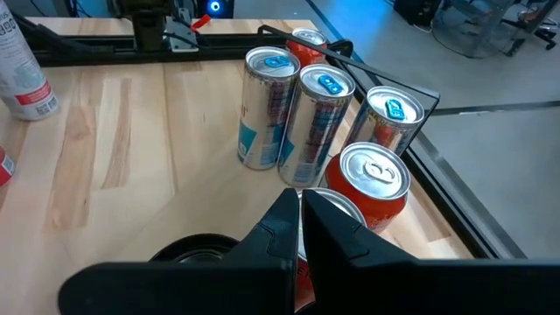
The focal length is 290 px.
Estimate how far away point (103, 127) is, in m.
0.417
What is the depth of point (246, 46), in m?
0.625
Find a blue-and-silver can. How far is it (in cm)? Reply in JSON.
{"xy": [325, 87], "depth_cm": 25.6}
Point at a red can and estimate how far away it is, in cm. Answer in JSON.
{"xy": [310, 57], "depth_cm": 43.6}
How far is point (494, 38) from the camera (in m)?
2.943
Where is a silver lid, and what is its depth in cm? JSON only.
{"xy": [376, 173], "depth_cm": 21.0}
